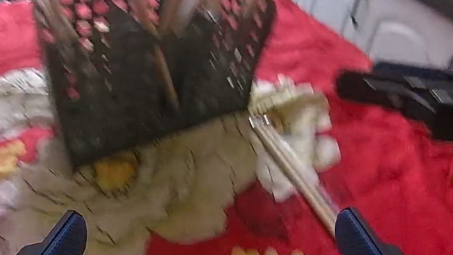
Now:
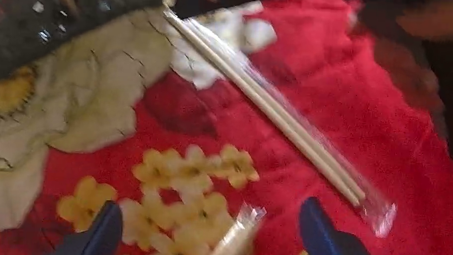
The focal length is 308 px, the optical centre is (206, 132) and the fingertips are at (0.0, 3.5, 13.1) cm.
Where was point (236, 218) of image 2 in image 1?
out of view
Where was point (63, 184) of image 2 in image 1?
out of view
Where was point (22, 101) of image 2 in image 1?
[125, 184]
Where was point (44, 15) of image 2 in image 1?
[152, 108]
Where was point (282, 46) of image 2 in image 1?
[344, 164]
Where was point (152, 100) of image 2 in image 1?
[240, 206]
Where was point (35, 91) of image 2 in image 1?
[137, 177]
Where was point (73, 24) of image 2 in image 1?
[174, 120]
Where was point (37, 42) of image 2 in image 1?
[141, 130]
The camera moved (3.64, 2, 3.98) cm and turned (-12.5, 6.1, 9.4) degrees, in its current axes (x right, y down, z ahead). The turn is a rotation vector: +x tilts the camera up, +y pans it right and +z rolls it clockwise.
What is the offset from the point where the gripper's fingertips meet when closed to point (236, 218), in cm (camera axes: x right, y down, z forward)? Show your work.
Match in image 1: out of view, so can't triangulate
Depth by eye ≈ 13.7 cm
Right of the camera ≈ 1.4 cm
Down from the camera ≈ 4.0 cm
From the fingertips = (right, down, depth) - fingertips = (1.4, 4.0, 13.7) - (0.0, 3.5, 13.1) = (1.4, 0.5, 0.6) cm
Would the fingertips close on that exact spot? yes
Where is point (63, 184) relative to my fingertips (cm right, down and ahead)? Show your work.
Match in image 1: out of view, so can't triangulate
Depth by eye ≈ 13.6 cm
Right of the camera ≈ -6.9 cm
Down from the camera ≈ 2.5 cm
From the fingertips = (right, down, depth) - fingertips = (-6.9, 2.5, 13.6) - (0.0, 3.5, 13.1) = (-6.9, -1.0, 0.5) cm
Would the fingertips close on that exact spot? no
